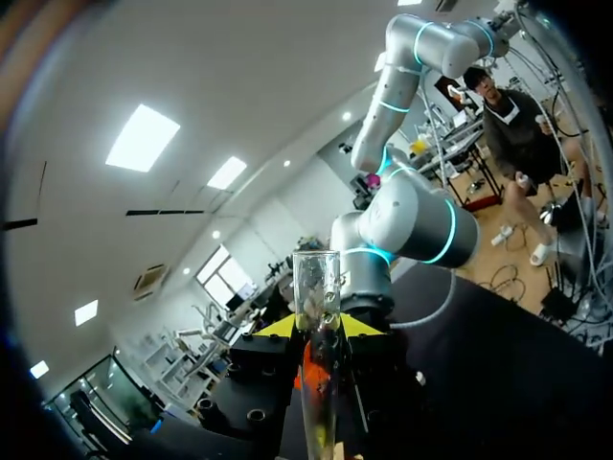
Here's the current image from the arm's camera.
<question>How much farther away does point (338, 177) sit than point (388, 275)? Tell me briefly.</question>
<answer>Estimated 493 cm.</answer>
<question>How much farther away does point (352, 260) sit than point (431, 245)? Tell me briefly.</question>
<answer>Estimated 6 cm.</answer>
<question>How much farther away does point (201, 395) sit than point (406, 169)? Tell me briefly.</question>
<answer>Estimated 239 cm.</answer>
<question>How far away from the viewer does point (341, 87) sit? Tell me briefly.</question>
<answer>It's 291 cm away.</answer>
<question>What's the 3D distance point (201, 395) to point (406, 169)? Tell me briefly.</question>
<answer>Approximately 500 cm.</answer>
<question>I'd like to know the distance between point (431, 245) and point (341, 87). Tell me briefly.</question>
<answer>~385 cm</answer>
